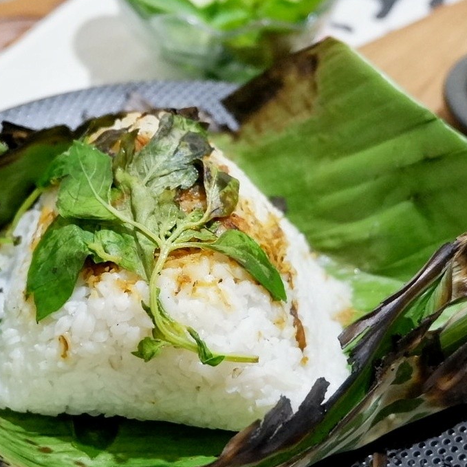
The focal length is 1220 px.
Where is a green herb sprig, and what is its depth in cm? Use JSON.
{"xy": [142, 223], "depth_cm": 35.2}
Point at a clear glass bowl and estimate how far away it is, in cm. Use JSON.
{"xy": [223, 42], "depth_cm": 49.5}
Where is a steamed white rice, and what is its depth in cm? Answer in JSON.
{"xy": [188, 297], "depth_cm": 34.1}
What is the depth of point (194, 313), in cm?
34.0
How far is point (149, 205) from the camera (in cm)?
35.6
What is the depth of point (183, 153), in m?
0.37
